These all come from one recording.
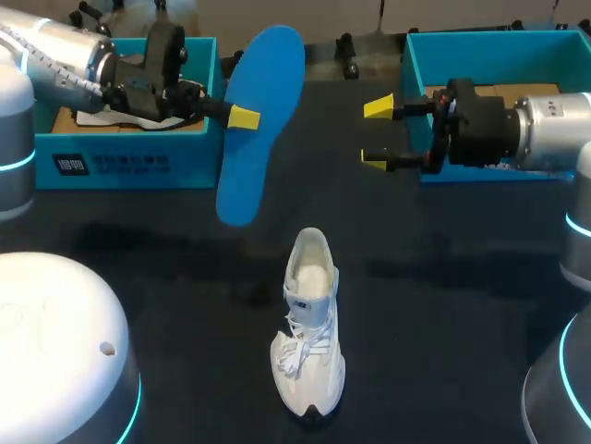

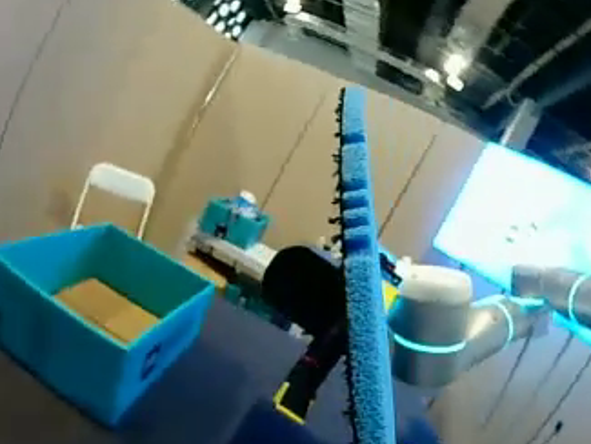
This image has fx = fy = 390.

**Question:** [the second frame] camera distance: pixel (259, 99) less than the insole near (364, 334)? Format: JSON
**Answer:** {"value": false}

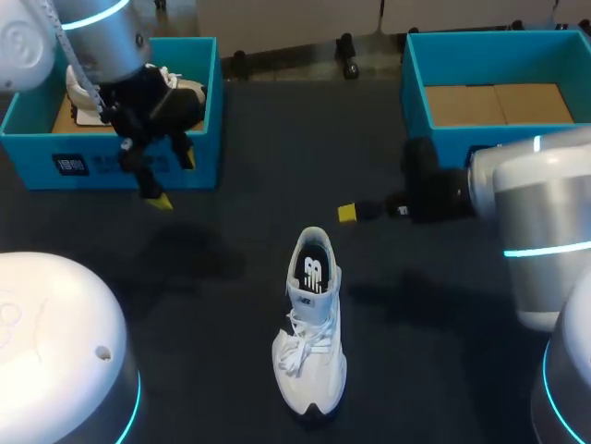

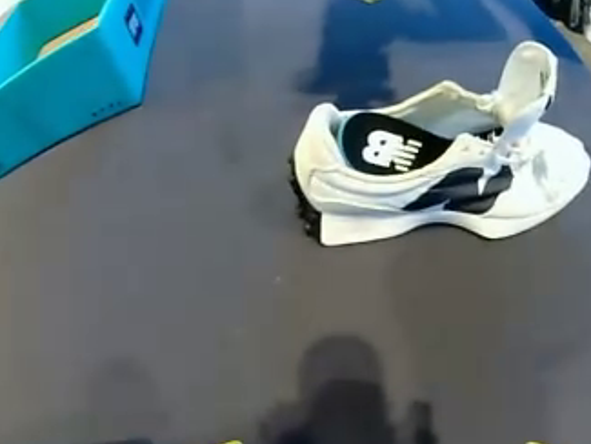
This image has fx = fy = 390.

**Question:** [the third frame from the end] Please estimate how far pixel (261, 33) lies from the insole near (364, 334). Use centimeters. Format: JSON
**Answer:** {"value_cm": 740}

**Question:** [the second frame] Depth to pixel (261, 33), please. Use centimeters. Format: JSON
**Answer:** {"value_cm": 653}

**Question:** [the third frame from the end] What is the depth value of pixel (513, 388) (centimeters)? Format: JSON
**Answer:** {"value_cm": 194}

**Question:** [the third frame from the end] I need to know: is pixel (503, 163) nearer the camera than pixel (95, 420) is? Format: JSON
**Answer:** {"value": false}

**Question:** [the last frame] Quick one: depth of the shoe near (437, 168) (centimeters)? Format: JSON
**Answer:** {"value_cm": 26}

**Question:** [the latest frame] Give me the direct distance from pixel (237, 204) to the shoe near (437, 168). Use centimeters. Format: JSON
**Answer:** {"value_cm": 20}

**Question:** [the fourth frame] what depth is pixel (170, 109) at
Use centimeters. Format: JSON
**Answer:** {"value_cm": 46}

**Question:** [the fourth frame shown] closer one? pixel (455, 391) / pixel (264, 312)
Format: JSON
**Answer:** {"value": "pixel (455, 391)"}

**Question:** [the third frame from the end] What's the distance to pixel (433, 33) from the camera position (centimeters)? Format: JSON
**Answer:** {"value_cm": 512}

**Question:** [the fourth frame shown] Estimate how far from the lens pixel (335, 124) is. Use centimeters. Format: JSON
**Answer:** {"value_cm": 28}

